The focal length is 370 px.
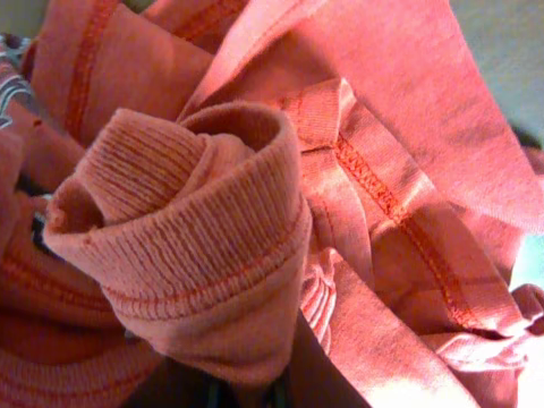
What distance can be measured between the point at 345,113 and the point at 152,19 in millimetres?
77

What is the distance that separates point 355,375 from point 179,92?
0.12m

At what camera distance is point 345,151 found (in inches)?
5.40

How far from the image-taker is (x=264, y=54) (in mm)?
127

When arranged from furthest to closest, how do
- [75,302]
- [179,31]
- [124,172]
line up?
[179,31] > [75,302] > [124,172]

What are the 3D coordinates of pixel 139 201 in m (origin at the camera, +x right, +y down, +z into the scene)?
(-0.023, -0.001, 0.062)

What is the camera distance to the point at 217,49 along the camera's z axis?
5.09 inches

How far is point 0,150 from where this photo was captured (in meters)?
0.10

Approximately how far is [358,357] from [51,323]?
0.11 meters

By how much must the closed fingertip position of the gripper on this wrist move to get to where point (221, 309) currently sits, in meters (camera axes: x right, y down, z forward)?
(-0.001, -0.017, -0.034)

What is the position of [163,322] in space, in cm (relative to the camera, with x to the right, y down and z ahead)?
(-1.8, 2.0, 6.0)

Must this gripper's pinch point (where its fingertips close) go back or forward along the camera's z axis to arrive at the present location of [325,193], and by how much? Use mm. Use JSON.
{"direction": "forward", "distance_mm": 38}

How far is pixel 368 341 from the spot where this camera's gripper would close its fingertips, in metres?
0.06

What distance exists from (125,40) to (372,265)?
0.12m

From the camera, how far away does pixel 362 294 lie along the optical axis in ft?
0.45

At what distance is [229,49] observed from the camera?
0.12 meters

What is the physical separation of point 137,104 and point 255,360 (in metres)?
0.10

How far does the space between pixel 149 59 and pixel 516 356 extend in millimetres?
184

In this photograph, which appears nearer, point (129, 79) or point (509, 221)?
point (129, 79)

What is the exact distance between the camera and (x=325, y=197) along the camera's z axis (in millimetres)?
133

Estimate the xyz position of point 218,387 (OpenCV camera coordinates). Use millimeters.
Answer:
(-9, 29, 57)

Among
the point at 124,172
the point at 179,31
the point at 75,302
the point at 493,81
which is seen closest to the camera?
the point at 124,172

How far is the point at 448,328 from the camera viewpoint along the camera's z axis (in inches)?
5.97

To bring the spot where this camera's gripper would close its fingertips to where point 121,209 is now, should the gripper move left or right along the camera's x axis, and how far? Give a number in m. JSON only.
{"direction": "left", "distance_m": 0.019}

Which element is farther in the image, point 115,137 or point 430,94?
point 430,94

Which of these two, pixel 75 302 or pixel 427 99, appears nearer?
pixel 75 302

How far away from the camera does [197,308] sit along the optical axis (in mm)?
60
